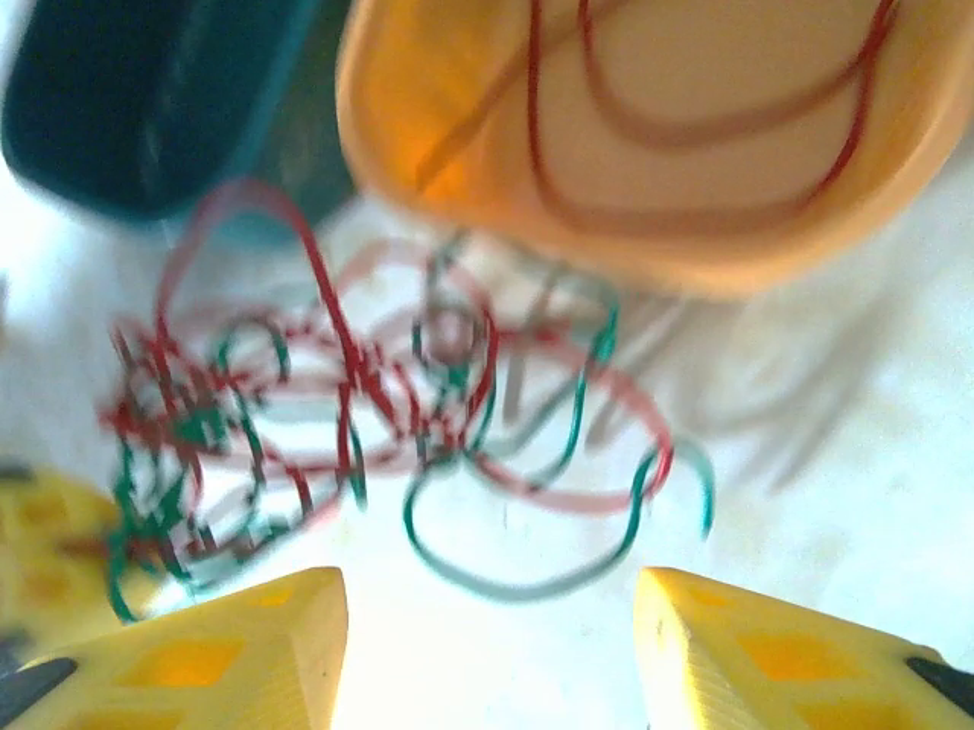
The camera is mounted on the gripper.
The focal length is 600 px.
### Which side of the frame should the arm head for if it wants to touch the orange tray seen at (x=694, y=120): right or left?
right

### Cutting the print down the middle and keeping only the left piece, would you still have most of the orange tray seen at (x=694, y=120)?
no

### With 12 o'clock as straight ahead, which is closer to the direction of the teal bin seen at (x=143, y=102) for a viewer in front of the camera looking back at it: 3 o'clock or 9 o'clock?
3 o'clock

### Nudging the teal bin seen at (x=143, y=102) so it sits further from the image's vertical centre line means moving it which way, left or right?
left

